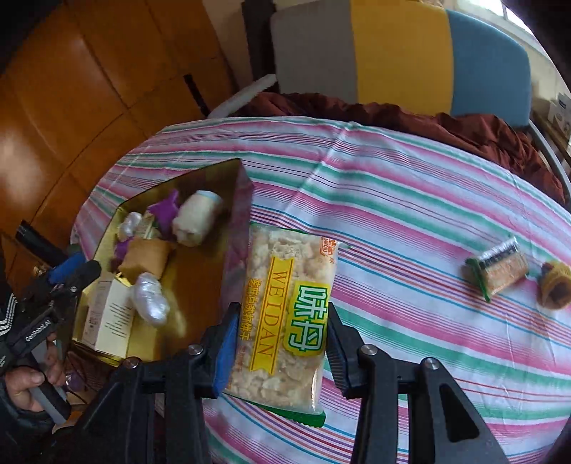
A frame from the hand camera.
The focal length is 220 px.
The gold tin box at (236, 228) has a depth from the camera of 216mm.
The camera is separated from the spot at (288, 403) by 88mm.
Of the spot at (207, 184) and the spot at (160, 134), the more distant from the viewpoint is the spot at (160, 134).
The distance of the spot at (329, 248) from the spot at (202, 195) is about 217mm.
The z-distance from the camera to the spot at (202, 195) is 272mm.
